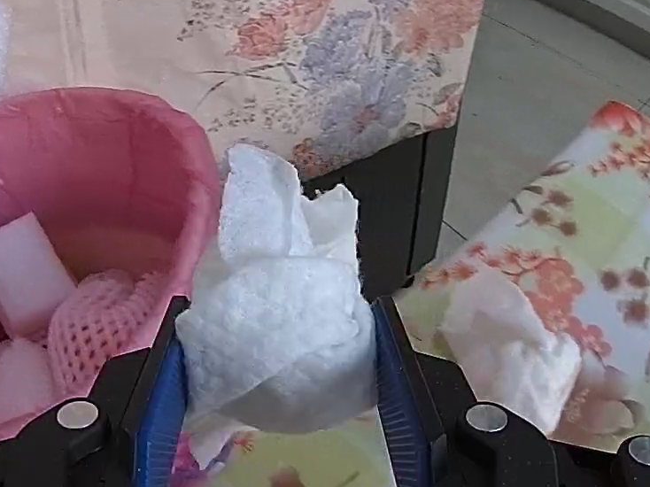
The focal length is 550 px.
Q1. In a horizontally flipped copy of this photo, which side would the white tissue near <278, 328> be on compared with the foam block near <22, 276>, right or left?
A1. left

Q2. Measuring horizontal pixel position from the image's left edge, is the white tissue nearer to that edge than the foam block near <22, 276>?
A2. no

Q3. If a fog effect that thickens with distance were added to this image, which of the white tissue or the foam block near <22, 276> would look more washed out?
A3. the foam block

